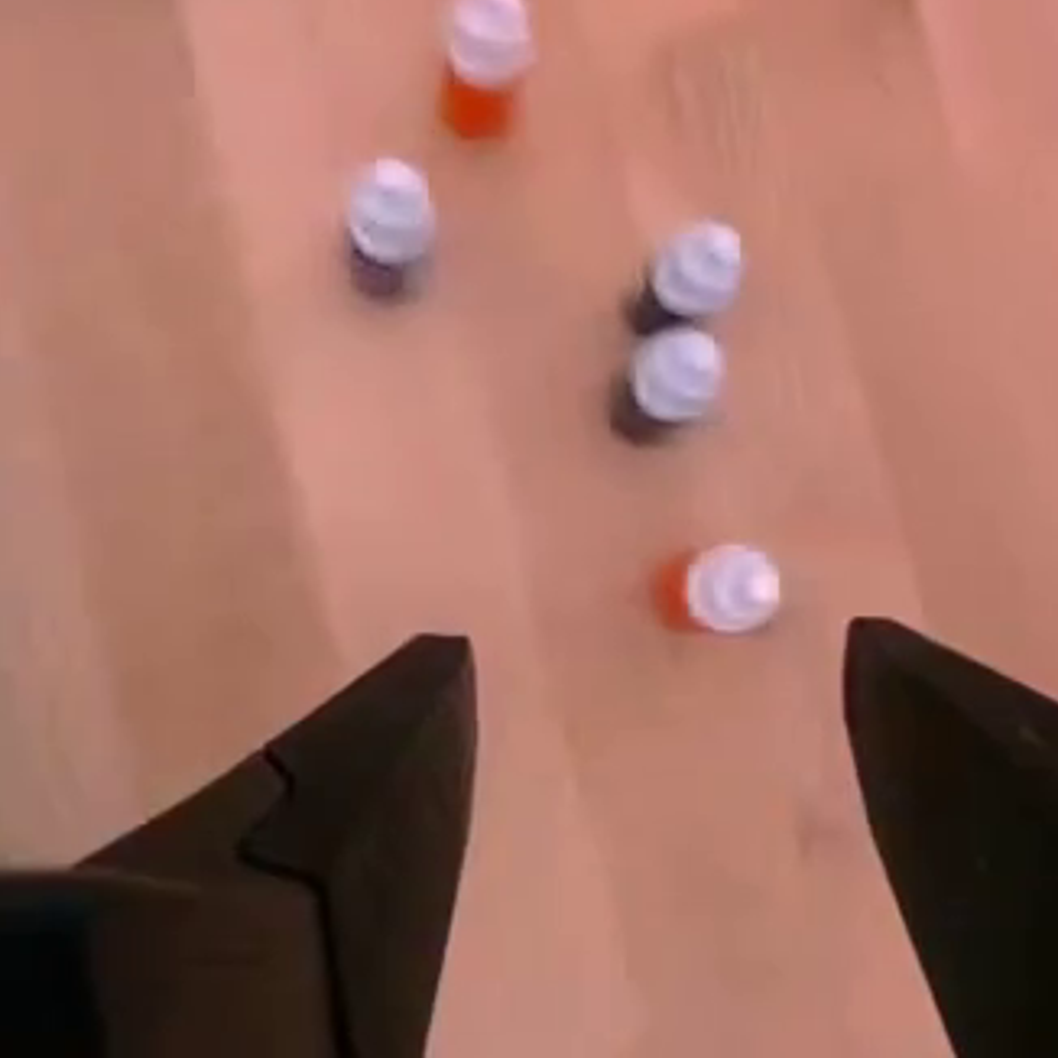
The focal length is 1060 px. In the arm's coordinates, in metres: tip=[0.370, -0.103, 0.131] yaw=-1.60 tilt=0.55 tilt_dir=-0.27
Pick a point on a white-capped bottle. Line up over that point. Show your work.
White-capped bottle: at (699, 264)
Going straight down, the gripper lands at: (527, 660)
Offset right in the image ≈ 0.031 m
Offset up in the image ≈ 0.080 m
Image right, in the arm's axes = (cos(yaw), sin(yaw)) = (cos(-1.60), sin(-1.60)) = (-0.029, -1.000)
Image up, in the arm's axes = (-sin(yaw), cos(yaw)) = (1.000, -0.029)
Move = offset right · image right + offset up · image up = 0.031 · (-0.029, -1.000) + 0.080 · (1.000, -0.029) = (0.079, -0.033) m
Target = tip + move = (0.370, -0.103) + (0.079, -0.033) = (0.449, -0.136) m
Length of the move = √(0.079² + (-0.033)²) = 0.086 m
Lined up before the move (within 0.02 m)? 0.086 ≥ 0.02, so no
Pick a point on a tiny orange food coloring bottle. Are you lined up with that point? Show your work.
Tiny orange food coloring bottle: at (488, 50)
Going straight down, the gripper lands at: (527, 660)
Offset right in the image ≈ -0.014 m
Offset up in the image ≈ 0.126 m
Image right, in the arm's axes = (cos(yaw), sin(yaw)) = (cos(-1.60), sin(-1.60)) = (-0.029, -1.000)
Image up, in the arm's axes = (-sin(yaw), cos(yaw)) = (1.000, -0.029)
Move = offset right · image right + offset up · image up = -0.014 · (-0.029, -1.000) + 0.126 · (1.000, -0.029) = (0.126, 0.010) m
Target = tip + move = (0.370, -0.103) + (0.126, 0.010) = (0.496, -0.093) m
Length of the move = √(0.126² + 0.010²) = 0.126 m
Lined up (within 0.02 m)? 0.126 ≥ 0.02, so no
